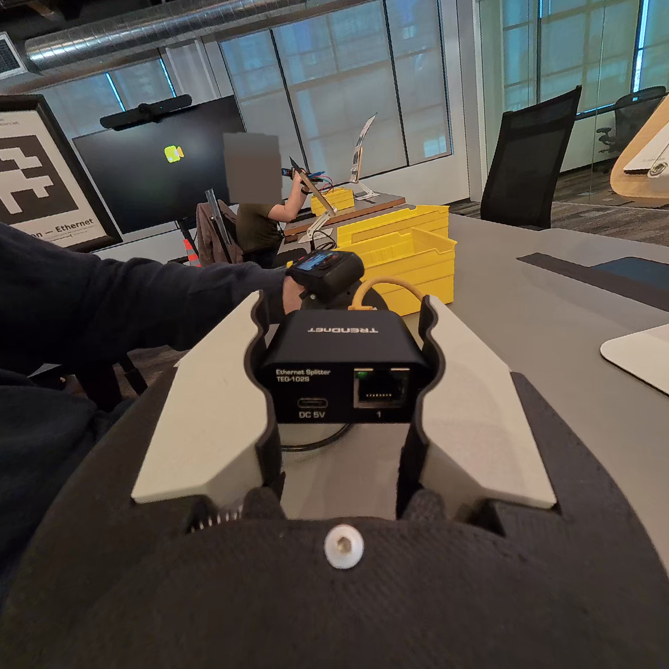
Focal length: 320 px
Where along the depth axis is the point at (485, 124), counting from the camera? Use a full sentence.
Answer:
The point at (485, 124) appears at a camera distance of 4.55 meters.
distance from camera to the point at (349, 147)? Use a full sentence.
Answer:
The depth at the point at (349, 147) is 4.77 meters.
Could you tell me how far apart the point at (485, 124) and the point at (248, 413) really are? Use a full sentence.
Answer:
From the point at (485, 124) to the point at (248, 413) it is 5.88 meters.
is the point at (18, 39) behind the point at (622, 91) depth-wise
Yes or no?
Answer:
No
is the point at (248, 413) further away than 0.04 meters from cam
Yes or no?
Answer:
Yes
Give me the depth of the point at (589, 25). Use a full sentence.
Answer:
From the lens, the point at (589, 25) is about 4.15 meters away.
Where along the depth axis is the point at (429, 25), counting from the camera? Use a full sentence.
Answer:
The z-distance from the camera to the point at (429, 25) is 4.22 meters.
